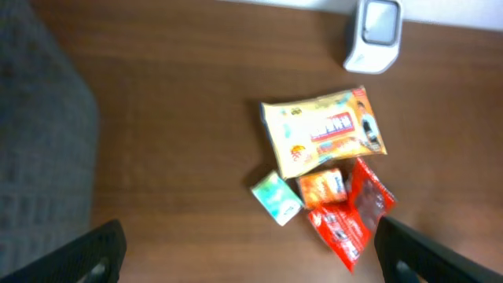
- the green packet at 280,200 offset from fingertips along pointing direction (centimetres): 26.3
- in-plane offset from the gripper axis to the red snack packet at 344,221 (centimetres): right 14.7, then down 21.9
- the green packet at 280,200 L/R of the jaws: right
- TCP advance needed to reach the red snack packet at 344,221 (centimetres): 23.7
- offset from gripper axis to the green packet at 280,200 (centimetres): right 4.6, then down 19.9
